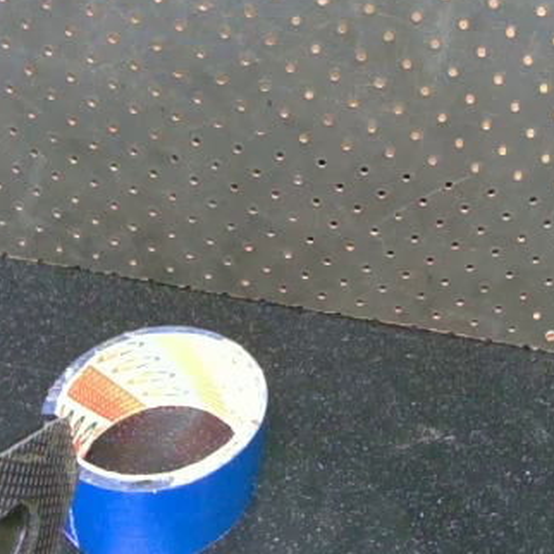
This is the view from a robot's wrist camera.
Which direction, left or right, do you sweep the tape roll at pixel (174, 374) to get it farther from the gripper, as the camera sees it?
left
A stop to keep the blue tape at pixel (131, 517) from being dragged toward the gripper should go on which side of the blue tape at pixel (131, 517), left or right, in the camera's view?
right
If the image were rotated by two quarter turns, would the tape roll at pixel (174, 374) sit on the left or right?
right
